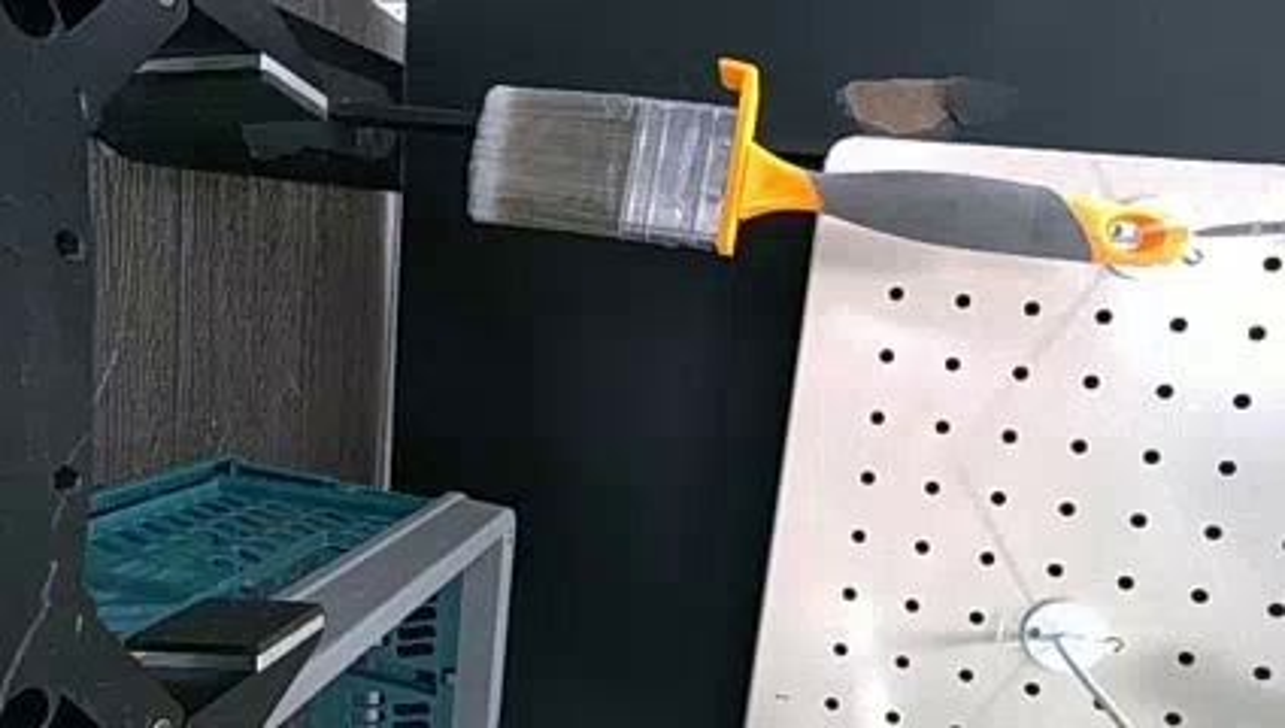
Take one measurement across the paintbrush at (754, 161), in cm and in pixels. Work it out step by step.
Physical size: about 26.2 cm
Edges: (478, 123), (1175, 221)
Size in pixels = sqrt((1175 - 478)^2 + (221 - 123)^2) = 704 px
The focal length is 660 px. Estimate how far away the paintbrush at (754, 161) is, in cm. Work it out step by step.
Distance = focal length * physical size / size in pixels = 660 * 26.2 / 704 = 24.6 cm
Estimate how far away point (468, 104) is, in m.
0.38
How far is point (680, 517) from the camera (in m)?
0.38
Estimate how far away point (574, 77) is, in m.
0.36
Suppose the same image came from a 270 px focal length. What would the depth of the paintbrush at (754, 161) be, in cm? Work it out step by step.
Distance = focal length * physical size / size in pixels = 270 * 26.2 / 704 = 10.0 cm
